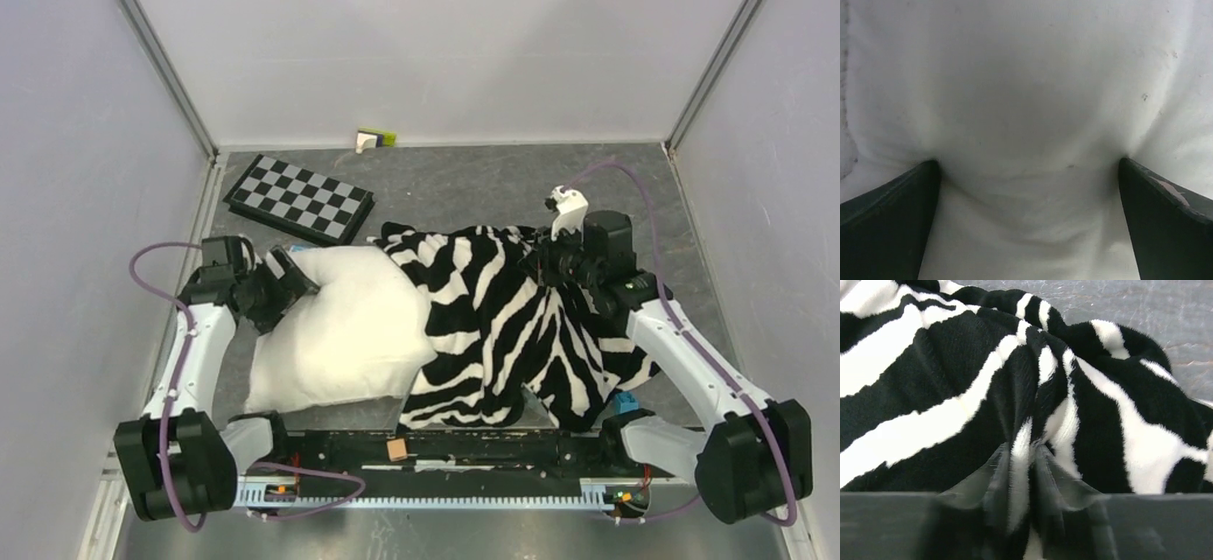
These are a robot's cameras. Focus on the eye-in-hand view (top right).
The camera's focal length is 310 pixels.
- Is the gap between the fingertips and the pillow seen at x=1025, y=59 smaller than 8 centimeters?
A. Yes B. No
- A
